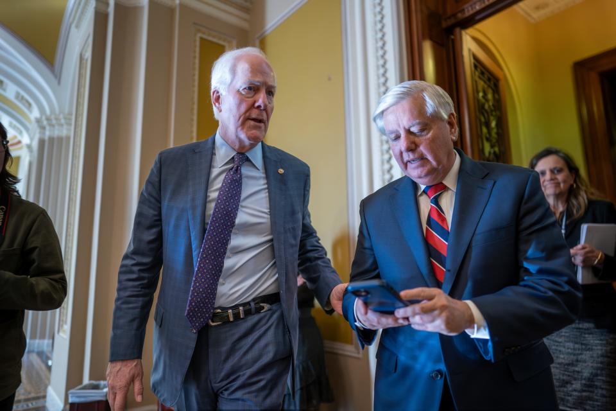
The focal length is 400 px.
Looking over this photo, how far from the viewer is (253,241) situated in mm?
1473

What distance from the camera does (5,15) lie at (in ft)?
16.6

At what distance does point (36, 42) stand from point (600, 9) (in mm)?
6876

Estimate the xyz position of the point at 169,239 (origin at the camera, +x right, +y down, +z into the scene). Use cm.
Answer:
(-49, 12, 142)

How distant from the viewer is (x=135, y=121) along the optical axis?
12.0ft

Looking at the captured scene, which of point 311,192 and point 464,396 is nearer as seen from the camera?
point 464,396

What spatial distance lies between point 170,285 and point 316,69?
2.57 meters

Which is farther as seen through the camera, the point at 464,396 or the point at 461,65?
the point at 461,65

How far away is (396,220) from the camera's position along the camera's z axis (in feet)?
4.17

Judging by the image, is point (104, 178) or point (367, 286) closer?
point (367, 286)

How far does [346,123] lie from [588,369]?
83.9 inches

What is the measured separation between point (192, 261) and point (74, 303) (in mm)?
2718

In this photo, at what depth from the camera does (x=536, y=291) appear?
101cm

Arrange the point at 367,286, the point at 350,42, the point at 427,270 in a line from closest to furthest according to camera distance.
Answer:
1. the point at 367,286
2. the point at 427,270
3. the point at 350,42

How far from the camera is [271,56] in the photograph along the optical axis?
4.07m

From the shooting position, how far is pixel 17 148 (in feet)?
35.7

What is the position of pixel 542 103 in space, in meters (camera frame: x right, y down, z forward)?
(2.48, -1.07, 4.26)

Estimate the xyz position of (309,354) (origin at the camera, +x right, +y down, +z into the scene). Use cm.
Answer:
(1, 101, 273)

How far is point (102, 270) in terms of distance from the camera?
134 inches

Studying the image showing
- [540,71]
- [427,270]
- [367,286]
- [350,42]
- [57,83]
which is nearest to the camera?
[367,286]

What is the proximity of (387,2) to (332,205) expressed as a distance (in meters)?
1.50

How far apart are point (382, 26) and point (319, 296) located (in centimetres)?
211

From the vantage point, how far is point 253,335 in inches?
53.8
